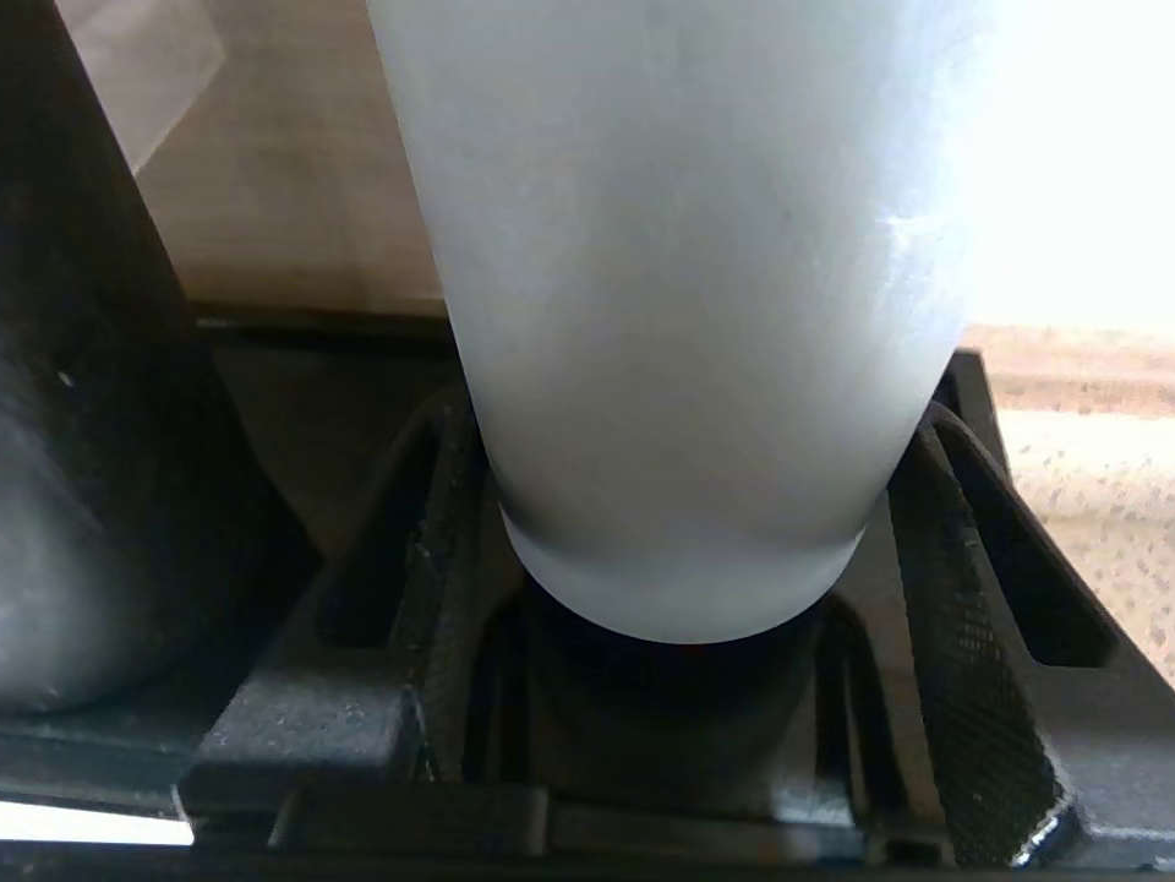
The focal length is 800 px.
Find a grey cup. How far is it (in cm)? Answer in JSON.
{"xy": [683, 305], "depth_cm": 5.1}
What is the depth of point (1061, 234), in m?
0.173
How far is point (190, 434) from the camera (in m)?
0.116
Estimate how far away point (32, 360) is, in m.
0.089
